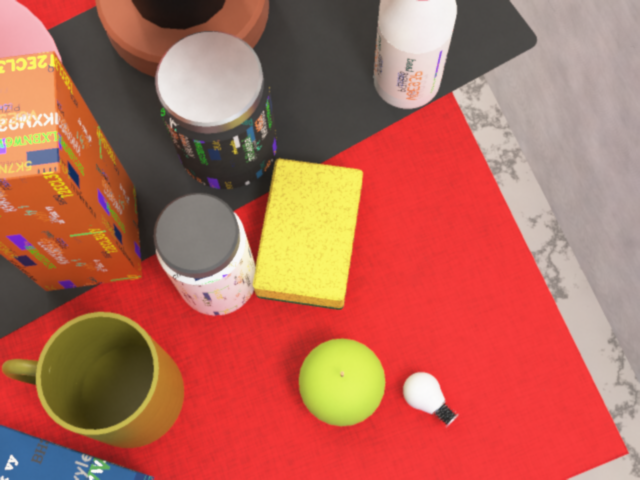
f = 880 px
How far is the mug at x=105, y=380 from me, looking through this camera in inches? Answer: Roughly 25.5 inches.
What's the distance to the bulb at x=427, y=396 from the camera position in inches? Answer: Its depth is about 24.4 inches.
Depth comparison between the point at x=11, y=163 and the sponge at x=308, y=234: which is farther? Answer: The sponge at x=308, y=234 is the farther one.
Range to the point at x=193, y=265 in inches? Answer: 22.1 inches from the camera.
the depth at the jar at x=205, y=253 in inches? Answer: Estimated at 22.2 inches.
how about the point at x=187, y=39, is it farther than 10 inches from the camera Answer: yes
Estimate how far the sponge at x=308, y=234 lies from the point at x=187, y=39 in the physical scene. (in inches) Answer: They're about 6.5 inches apart.
